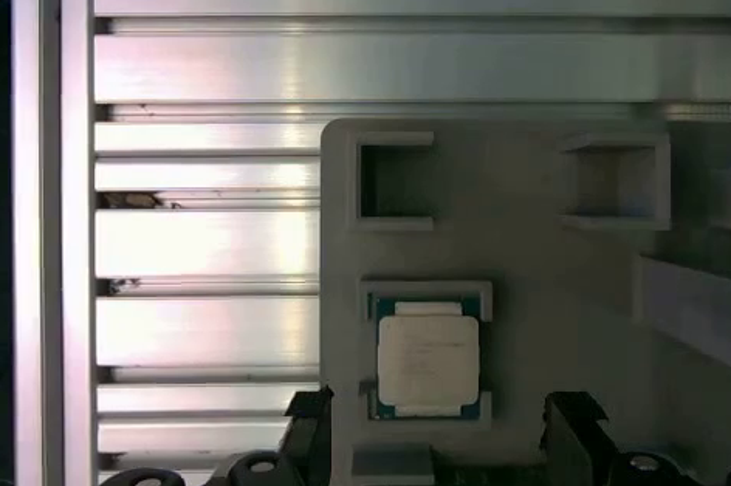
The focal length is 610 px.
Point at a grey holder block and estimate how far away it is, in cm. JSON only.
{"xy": [618, 169], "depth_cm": 27.5}
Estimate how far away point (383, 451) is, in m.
0.269
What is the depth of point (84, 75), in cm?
27.6
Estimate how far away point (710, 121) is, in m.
0.278
